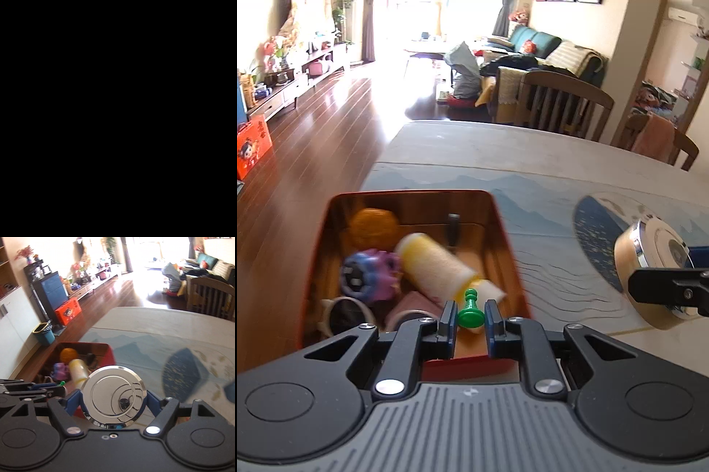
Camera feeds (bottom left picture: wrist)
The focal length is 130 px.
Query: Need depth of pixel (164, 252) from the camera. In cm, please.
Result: Roughly 324.0 centimeters.
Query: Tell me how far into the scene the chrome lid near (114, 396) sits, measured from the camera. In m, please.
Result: Roughly 0.122 meters.
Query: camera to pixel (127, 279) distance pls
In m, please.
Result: Looks like 3.566 meters.
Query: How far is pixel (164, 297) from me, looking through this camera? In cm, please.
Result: It's 232.5 centimeters away.
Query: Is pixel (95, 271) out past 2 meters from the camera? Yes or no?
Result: yes
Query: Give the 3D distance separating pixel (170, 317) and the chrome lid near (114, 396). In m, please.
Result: It's about 0.463 meters.
